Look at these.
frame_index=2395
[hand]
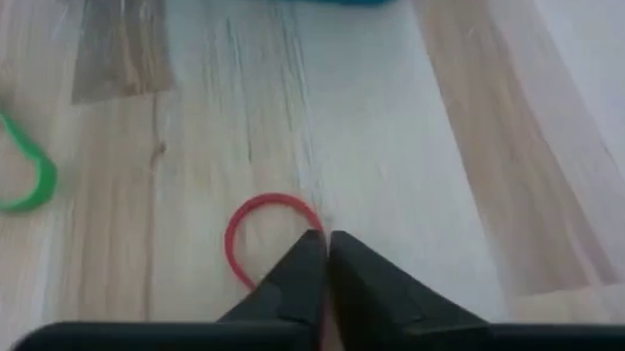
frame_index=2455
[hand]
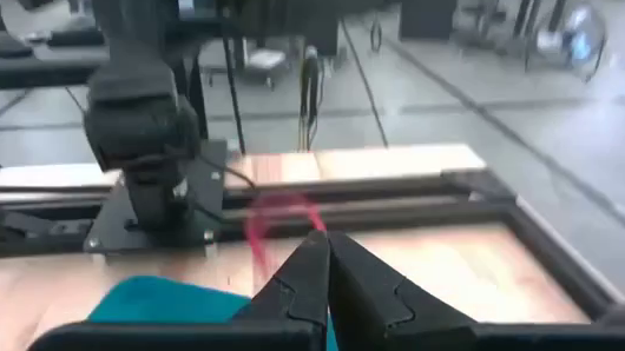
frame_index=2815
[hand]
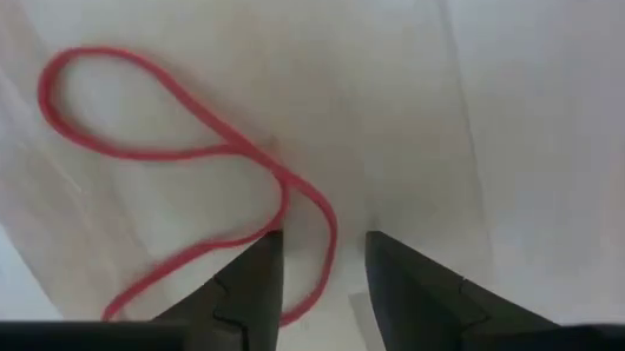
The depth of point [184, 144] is 10.1 cm.
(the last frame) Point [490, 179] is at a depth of 10.6 cm.
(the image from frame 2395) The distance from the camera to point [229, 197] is 10.8 cm.
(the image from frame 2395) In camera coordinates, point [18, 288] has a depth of 10.1 cm.
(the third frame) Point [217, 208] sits 10.7 cm from the camera.
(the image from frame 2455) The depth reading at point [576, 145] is 253.7 cm.
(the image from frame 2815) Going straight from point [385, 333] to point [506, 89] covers 6.8 cm.
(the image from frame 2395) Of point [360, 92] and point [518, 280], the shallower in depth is point [518, 280].
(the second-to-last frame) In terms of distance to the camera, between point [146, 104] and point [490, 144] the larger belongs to point [490, 144].
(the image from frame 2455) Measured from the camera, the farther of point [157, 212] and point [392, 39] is point [392, 39].
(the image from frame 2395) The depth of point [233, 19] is 13.5 cm.
